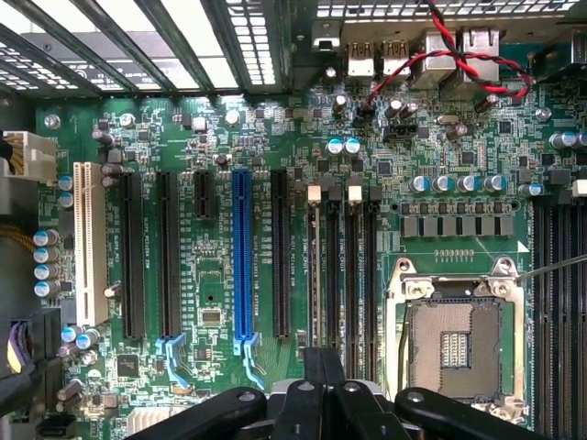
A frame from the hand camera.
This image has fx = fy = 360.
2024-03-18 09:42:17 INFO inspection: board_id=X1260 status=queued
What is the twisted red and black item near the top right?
It is a pair of electrical wires.
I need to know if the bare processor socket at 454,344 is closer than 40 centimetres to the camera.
yes
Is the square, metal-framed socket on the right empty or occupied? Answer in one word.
Empty
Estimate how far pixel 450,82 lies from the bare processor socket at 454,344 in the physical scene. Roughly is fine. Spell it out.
fourteen centimetres
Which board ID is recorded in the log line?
The recorded board ID is X1260.
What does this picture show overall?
It shows a green computer motherboard inside a metal case, with a black gripper reaching in from the bottom edge.
